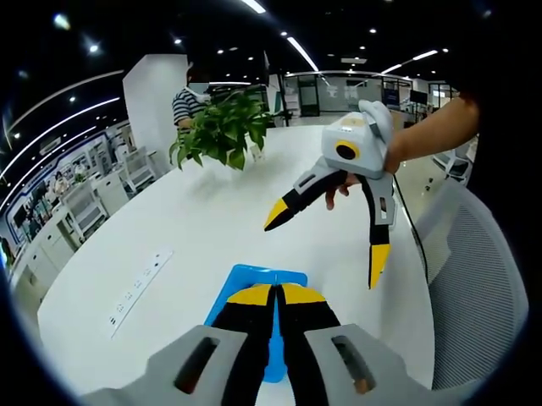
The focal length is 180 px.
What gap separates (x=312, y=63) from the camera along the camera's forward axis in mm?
4288

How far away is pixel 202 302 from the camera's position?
0.275 metres

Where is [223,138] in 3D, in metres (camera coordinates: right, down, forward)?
(-0.169, -0.219, 0.548)

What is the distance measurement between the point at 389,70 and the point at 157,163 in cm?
692.4

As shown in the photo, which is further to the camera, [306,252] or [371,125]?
[306,252]

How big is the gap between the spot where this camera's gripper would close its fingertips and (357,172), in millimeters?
159

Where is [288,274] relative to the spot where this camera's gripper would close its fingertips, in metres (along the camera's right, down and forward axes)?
(0.016, 0.048, 0.142)

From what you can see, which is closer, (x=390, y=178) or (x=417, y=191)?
(x=390, y=178)

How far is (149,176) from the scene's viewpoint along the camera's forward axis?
220.1 centimetres

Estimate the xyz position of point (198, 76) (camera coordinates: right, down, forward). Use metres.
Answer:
(-0.660, -1.105, 1.151)

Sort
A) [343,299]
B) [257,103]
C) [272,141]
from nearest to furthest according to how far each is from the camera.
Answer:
1. [343,299]
2. [257,103]
3. [272,141]

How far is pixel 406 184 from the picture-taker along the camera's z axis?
2.001m

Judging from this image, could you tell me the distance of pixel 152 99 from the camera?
206.6 centimetres

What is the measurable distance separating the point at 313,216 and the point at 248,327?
401 millimetres

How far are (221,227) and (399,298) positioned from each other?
0.437 meters

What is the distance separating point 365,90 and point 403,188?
4644 millimetres

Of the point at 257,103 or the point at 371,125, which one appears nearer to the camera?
the point at 371,125

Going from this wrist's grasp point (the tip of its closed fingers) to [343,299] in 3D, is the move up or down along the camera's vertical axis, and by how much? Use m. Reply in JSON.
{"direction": "down", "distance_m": 0.097}

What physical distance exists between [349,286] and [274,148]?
906mm

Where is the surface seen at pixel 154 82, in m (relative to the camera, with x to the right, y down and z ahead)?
(-2.001, -2.028, 1.937)

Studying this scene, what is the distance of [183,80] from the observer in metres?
2.452

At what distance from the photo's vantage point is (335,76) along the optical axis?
15.259 feet

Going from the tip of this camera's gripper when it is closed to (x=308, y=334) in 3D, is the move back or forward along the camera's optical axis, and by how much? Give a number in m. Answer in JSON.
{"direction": "back", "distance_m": 0.063}

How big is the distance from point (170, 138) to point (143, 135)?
59.8 centimetres

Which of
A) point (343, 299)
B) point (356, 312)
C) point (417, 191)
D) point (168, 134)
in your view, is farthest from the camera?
point (168, 134)

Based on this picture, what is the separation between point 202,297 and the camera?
284 millimetres

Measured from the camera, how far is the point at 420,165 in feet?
8.014
